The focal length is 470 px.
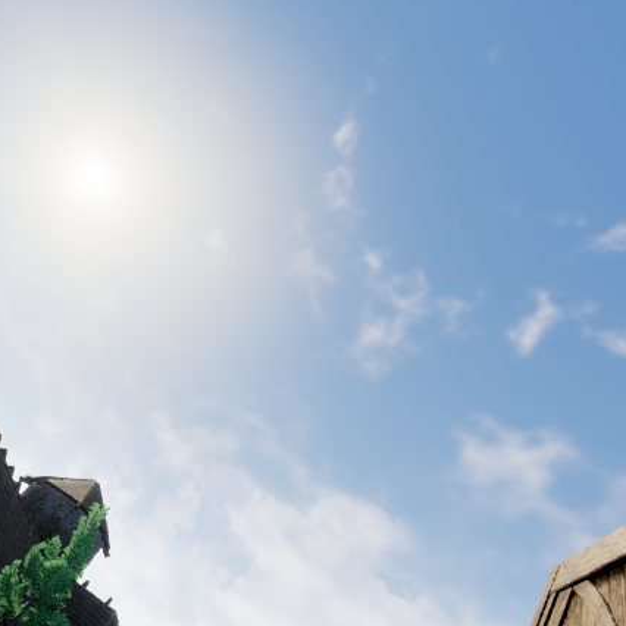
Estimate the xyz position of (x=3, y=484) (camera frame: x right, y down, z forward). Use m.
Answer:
(-11.56, 6.37, 15.81)

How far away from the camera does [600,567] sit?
19.6 feet

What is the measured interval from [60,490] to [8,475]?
8484 millimetres

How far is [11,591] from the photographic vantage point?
1262 centimetres

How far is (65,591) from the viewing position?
13.4m

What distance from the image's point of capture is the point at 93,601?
21.6m

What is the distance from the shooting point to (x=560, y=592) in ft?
21.4

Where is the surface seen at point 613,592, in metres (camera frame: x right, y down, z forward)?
(3.27, 3.15, 5.71)

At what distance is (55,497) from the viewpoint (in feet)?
76.9

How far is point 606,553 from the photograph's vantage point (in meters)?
6.01

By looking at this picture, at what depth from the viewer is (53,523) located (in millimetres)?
22618

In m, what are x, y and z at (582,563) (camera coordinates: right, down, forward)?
(3.26, 3.14, 6.32)

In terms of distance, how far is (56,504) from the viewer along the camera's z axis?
76.2 feet
